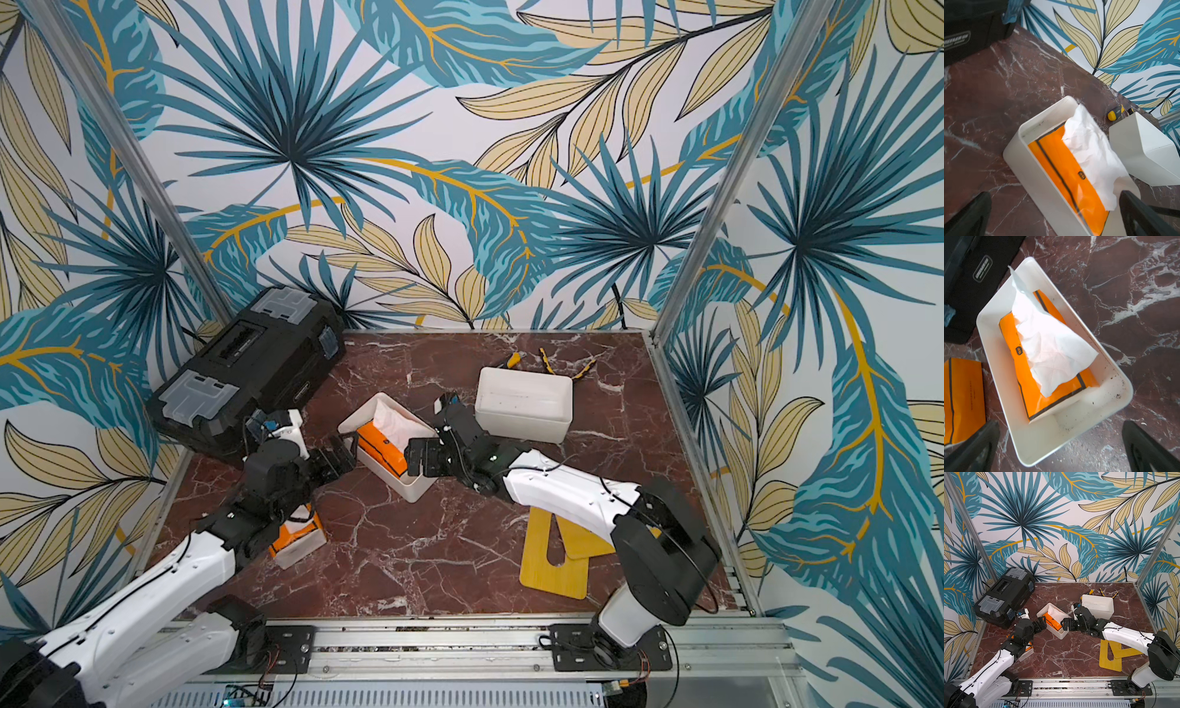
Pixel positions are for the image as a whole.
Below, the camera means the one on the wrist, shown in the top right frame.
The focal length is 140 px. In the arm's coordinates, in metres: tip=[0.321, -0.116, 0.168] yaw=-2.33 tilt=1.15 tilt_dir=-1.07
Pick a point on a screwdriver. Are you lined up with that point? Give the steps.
Screwdriver: at (1114, 112)
Going straight down, the gripper lands at: (997, 205)
Offset right in the picture ≈ 0.322 m
Offset up in the picture ≈ 0.263 m
Picture right, in the arm's axes = (cos(yaw), sin(yaw)) = (cos(-2.33), sin(-2.33)) = (-0.688, -0.725)
Picture up, in the arm's axes = (-sin(yaw), cos(yaw)) = (0.725, -0.688)
Move = offset right × picture right + offset up × picture up = 0.322 × (-0.688, -0.725) + 0.263 × (0.725, -0.688) = (-0.031, -0.414) m
Target = tip + move = (0.321, -0.116) + (-0.031, -0.414) = (0.290, -0.530) m
Distance to move = √((-0.031)² + (-0.414)²) = 0.415 m
Lined up (within 0.02 m)? 0.415 ≥ 0.02, so no
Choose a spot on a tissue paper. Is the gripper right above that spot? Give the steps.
Tissue paper: at (1092, 150)
Going straight down, the gripper lands at: (997, 205)
Offset right in the picture ≈ 0.102 m
Offset up in the picture ≈ 0.067 m
Picture right, in the arm's axes = (cos(yaw), sin(yaw)) = (cos(-2.33), sin(-2.33)) = (-0.688, -0.725)
Picture up, in the arm's axes = (-sin(yaw), cos(yaw)) = (0.725, -0.688)
Move = offset right × picture right + offset up × picture up = 0.102 × (-0.688, -0.725) + 0.067 × (0.725, -0.688) = (-0.022, -0.120) m
Target = tip + move = (0.321, -0.116) + (-0.022, -0.120) = (0.299, -0.236) m
Distance to move = √((-0.022)² + (-0.120)²) = 0.122 m
Lined up (within 0.02 m)? 0.122 ≥ 0.02, so no
